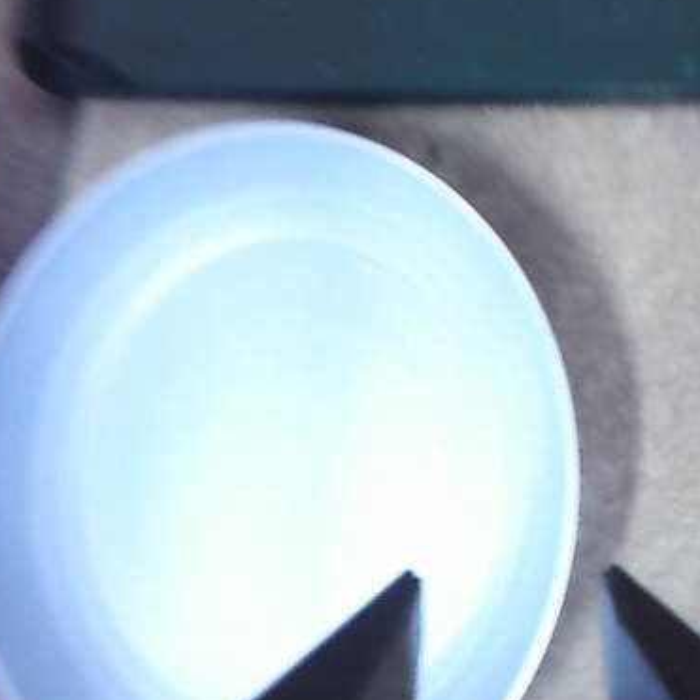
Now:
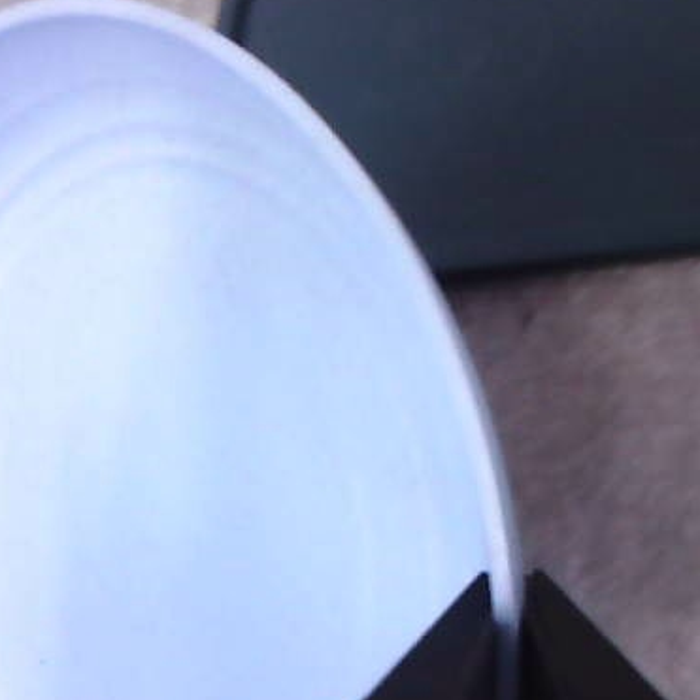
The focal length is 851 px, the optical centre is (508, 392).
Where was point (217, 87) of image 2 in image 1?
out of view
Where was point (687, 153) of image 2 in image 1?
out of view
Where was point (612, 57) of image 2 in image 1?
out of view
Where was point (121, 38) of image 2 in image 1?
out of view
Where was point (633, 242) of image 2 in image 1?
[557, 83]
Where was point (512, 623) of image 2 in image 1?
on the gripper
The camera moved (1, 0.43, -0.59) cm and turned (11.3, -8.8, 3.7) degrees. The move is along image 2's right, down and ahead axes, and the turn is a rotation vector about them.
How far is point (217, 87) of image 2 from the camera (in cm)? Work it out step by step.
Same point in image 1: out of view, so can't triangulate
Estimated depth ≈ 14.1 cm
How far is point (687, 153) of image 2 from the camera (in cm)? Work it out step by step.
Same point in image 1: out of view, so can't triangulate
Estimated depth ≈ 24.8 cm
